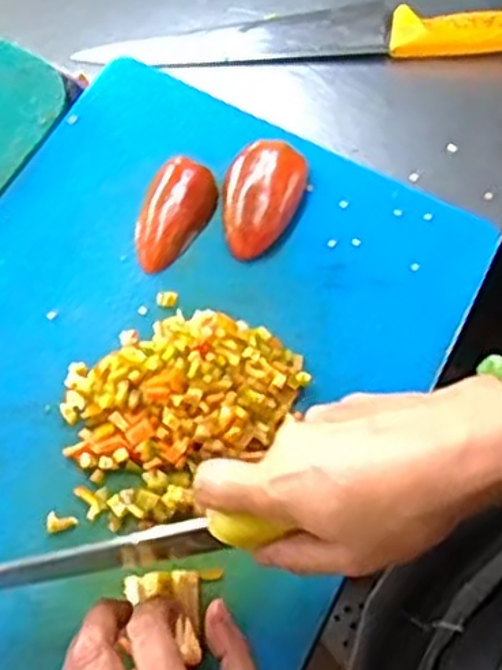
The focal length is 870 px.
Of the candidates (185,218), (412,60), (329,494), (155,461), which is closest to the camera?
(329,494)

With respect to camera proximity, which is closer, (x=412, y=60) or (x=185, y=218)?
(x=185, y=218)

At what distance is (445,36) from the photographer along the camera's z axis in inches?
25.14

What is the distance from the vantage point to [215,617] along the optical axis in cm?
46.4

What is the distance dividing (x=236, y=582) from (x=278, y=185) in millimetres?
238

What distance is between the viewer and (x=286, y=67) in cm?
63.9

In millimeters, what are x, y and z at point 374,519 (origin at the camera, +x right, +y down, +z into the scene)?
(51, 76, 386)

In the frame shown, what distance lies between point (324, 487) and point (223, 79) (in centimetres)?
35.7

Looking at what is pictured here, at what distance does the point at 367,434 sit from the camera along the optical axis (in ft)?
1.292

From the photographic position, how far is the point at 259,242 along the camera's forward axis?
1.838ft

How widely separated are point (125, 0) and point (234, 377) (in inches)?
13.21

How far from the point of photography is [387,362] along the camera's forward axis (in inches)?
21.62

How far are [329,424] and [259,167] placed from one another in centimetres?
21.0

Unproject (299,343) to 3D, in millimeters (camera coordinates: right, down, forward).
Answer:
(29, 4, 544)

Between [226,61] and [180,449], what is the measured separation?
0.304 metres

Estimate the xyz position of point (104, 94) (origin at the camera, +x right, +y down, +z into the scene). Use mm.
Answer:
(-104, -172, 601)

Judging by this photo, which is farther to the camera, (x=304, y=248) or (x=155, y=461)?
(x=304, y=248)

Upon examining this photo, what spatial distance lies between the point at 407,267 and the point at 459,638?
22.7 cm

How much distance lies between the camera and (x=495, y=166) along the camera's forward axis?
623 millimetres

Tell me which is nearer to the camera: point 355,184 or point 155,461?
point 155,461

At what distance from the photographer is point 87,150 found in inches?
23.04

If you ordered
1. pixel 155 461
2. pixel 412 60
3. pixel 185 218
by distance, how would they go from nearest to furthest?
pixel 155 461, pixel 185 218, pixel 412 60

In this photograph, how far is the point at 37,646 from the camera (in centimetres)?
47.6
